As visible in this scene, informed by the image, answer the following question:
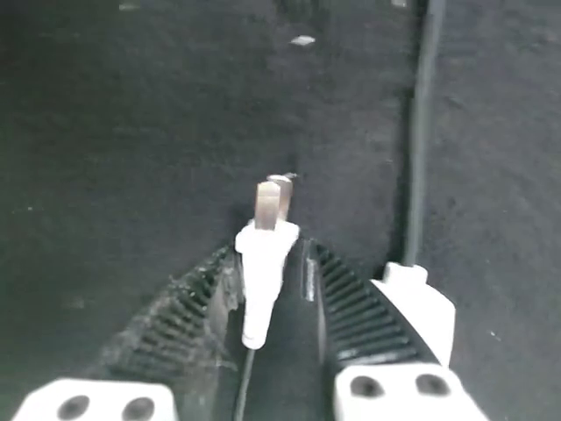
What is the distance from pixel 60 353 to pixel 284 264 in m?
0.079

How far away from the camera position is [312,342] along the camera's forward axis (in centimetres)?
14.0

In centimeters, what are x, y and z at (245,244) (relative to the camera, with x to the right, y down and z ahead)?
(-0.9, 1.2, 11.5)

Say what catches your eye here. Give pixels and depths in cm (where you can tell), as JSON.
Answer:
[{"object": "white two-prong plug", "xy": [261, 273], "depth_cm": 11.6}, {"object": "black cable", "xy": [420, 132]}]

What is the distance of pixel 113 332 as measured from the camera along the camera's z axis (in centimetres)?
13.0

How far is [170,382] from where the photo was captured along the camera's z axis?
0.258 feet

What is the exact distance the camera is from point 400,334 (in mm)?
88

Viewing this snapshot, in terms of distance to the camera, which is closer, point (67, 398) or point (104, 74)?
point (67, 398)

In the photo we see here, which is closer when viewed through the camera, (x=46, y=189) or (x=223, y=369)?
(x=46, y=189)

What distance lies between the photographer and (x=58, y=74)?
4.29 inches

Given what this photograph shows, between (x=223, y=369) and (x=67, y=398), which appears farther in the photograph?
(x=223, y=369)

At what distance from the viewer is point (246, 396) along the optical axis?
14.2 cm

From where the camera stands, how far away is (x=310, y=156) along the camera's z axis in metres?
0.123

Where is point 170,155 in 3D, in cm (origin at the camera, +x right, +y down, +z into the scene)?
(-3.1, -1.4, 11.8)

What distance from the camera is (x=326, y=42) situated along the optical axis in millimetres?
115

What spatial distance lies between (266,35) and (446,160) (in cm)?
6.9
